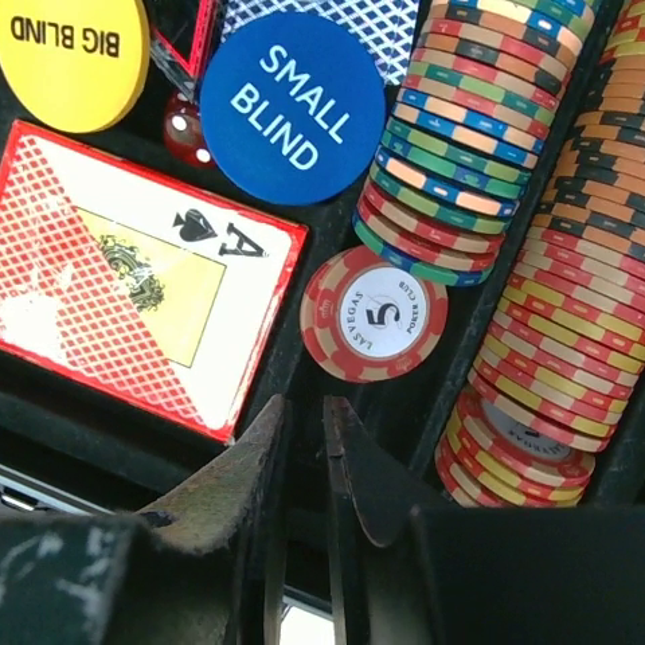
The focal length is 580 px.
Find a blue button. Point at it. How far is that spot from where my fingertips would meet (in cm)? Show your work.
Where the fingertips would meet: pixel (310, 406), depth: about 14.9 cm
Blue button: pixel (290, 97), depth: about 15.1 cm
Forward = object depth - fingertip depth = 15.1 - 14.9 = 0.2 cm
Right of the fingertips: about -0.5 cm
Down from the fingertips: about -8.0 cm
Total distance = sqrt(forward^2 + right^2 + down^2) = sqrt(0.2^2 + (-0.5)^2 + (-8.0)^2) = 8.0 cm
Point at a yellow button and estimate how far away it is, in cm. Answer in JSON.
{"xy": [74, 43], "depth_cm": 15.1}
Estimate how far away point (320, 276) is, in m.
0.160
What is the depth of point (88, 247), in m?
0.165
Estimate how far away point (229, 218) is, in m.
0.159
